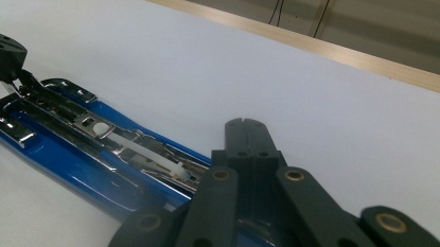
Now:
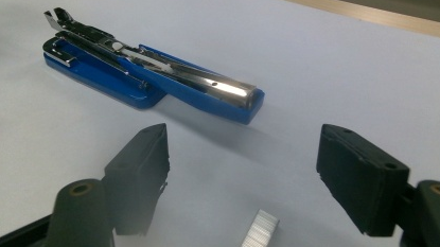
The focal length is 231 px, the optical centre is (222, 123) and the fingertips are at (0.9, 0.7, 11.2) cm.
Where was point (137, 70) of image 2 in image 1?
[130, 170]
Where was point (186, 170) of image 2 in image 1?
out of view
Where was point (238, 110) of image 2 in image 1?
out of view
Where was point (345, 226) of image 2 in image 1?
out of view
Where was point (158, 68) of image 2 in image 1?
[164, 169]
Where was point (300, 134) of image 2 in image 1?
out of view
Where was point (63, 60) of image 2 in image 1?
[14, 139]
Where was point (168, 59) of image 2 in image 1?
[177, 152]
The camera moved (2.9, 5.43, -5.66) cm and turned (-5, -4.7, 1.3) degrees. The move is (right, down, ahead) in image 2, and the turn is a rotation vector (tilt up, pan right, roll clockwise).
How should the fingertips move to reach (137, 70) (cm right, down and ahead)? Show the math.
In image 1: (130, 170)
Lens distortion: small
With the camera's turn undone = (130, 170) rotated by (5, 4.7, -1.3) degrees = (153, 150)
Parallax in y = 150 - 70 = 80 px
Pixels from centre = 150 - 123 = 27 px
Depth = (focal length * move down - pixels from centre * move ahead) / parallax = (231 * 5.43 - 27 * (-5.66)) / 80 = (1254.33 - (-152.82)) / 80 = 1407.15 / 80 = 17.6 cm
Right of the camera = (x - centre x) * depth / focal length = (137 - 222) * 17.6 / 231 = -6.5 cm
Down from the camera = (y - centre y) * depth / focal length = (70 - 123) * 17.6 / 231 = -4.0 cm
From the fingertips = (right, down, depth) - fingertips = (-6.5, -4.0, 17.6) - (0.9, 0.7, 11.2) = (-7.4, -4.7, 6.4) cm
Between the fingers? no
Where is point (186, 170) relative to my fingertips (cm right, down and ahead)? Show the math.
In image 1: out of view, so can't triangulate
Depth ~ 15.1 cm
Right of the camera = (x - centre x) * depth / focal length = (186 - 222) * 15.1 / 231 = -2.4 cm
Down from the camera = (y - centre y) * depth / focal length = (170 - 123) * 15.1 / 231 = 3.1 cm
From the fingertips = (right, down, depth) - fingertips = (-2.4, 3.1, 15.1) - (0.9, 0.7, 11.2) = (-3.3, 2.4, 3.9) cm
Between the fingers? no
